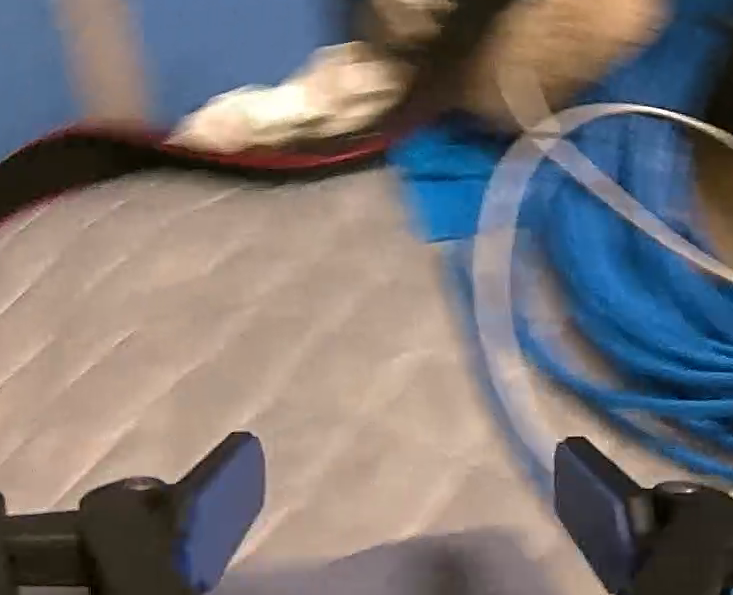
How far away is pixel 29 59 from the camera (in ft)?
1.454

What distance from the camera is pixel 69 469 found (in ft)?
0.914

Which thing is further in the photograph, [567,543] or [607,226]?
[607,226]

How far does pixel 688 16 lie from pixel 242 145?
26.5cm

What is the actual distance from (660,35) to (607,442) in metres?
0.214

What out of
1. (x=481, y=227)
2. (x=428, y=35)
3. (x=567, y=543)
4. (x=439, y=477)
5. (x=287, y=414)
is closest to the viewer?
(x=567, y=543)

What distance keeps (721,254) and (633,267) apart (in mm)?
41

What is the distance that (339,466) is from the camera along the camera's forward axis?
266 mm

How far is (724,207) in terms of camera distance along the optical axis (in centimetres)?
31.9

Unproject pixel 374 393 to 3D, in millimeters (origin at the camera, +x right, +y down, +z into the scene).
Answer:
(3, 38, 293)

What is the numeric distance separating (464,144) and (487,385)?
172mm

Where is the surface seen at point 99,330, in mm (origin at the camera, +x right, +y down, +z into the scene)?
(-130, 17, 344)

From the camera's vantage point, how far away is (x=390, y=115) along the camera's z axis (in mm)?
431

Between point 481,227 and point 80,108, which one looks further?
point 80,108

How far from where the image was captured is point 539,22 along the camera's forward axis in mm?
365

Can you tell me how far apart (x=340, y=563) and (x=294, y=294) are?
15.4cm

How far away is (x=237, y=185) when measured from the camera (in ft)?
1.423

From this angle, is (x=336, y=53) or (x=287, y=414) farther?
(x=336, y=53)

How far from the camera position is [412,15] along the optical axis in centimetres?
43.3

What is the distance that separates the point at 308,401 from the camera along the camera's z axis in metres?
0.295

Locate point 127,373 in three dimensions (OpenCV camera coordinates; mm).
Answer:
(-108, 35, 321)

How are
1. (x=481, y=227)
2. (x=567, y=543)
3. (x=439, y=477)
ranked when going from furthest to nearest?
(x=481, y=227) → (x=439, y=477) → (x=567, y=543)

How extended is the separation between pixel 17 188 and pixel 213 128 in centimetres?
13.3
